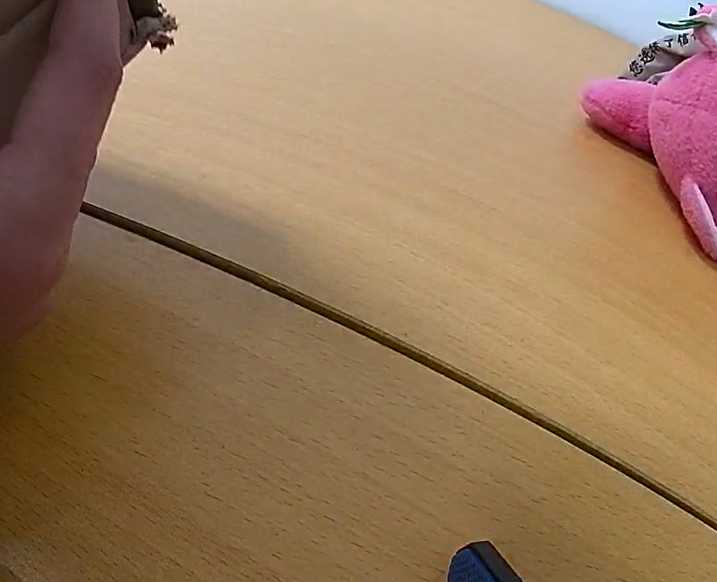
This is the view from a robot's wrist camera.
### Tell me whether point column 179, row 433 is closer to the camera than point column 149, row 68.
Yes

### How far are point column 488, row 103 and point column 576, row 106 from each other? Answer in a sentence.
A string stretched from point column 488, row 103 to point column 576, row 106 would measure 9.6 centimetres.

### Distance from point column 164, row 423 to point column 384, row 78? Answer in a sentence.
The real-world distance between point column 384, row 78 and point column 164, row 423 is approximately 25.9 centimetres.

